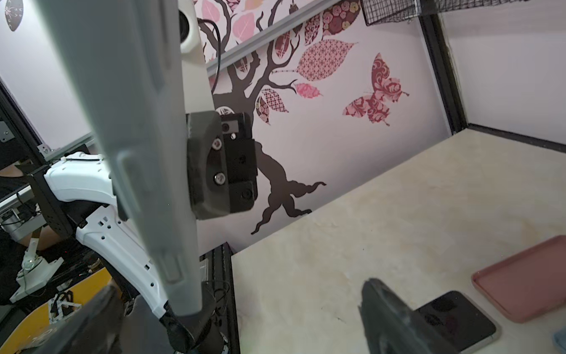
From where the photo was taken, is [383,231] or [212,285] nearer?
[383,231]

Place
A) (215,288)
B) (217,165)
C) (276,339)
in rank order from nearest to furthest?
1. (217,165)
2. (276,339)
3. (215,288)

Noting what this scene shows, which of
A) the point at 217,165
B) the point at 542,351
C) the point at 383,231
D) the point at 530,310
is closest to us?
the point at 217,165

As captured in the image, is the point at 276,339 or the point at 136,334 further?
the point at 136,334

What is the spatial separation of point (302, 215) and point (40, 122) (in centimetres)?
73.4

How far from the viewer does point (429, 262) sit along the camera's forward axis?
0.547m

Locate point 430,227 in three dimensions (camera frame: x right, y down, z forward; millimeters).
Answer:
(272, 83, 605)

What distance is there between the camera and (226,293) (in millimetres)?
660

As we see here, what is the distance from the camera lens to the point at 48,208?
1.306 feet

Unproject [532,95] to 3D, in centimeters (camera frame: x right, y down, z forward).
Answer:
(51.6, -16.7, 66.6)

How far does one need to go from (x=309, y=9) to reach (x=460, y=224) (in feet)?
1.724

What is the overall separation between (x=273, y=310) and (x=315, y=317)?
87 mm

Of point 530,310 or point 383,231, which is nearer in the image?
point 530,310

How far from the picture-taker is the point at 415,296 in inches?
20.05

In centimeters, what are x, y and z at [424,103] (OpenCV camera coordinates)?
(39.1, -20.0, 84.8)

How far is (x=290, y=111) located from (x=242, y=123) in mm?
573

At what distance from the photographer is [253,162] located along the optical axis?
205 mm

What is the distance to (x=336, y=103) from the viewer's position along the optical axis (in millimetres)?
786

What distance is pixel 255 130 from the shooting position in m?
0.757

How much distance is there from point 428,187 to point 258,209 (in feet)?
1.393

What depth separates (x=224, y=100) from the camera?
2.328 ft

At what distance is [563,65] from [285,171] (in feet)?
1.933

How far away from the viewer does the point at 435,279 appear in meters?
0.520
